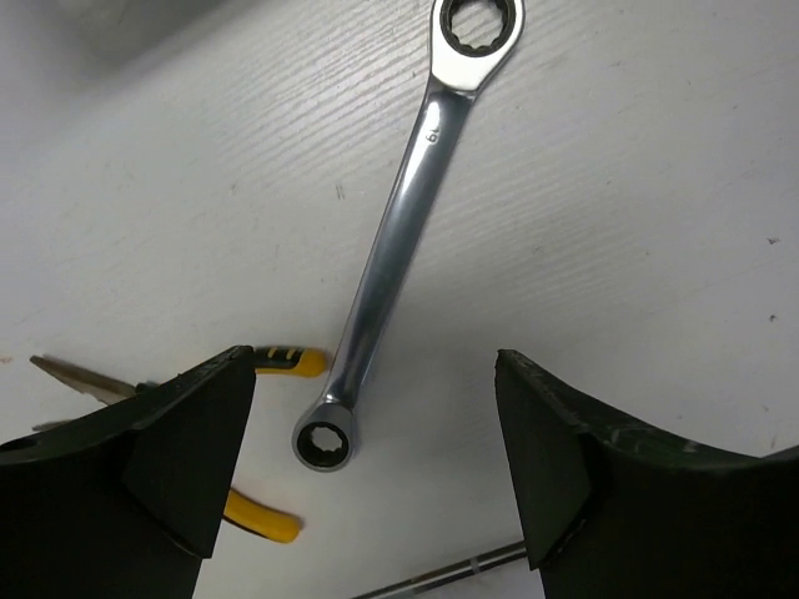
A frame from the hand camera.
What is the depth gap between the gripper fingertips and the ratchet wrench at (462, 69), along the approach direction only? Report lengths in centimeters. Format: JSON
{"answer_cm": 11.6}

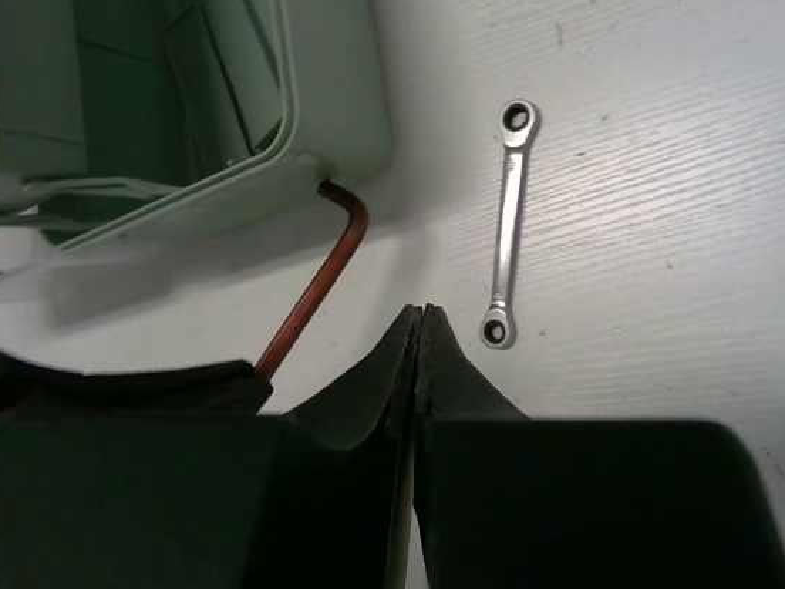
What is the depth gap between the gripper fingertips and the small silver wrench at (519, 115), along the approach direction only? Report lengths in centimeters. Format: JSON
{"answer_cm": 17.9}

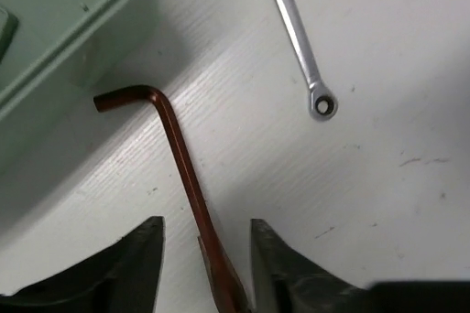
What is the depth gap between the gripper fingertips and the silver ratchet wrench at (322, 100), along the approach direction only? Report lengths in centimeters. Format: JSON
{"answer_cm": 11.8}

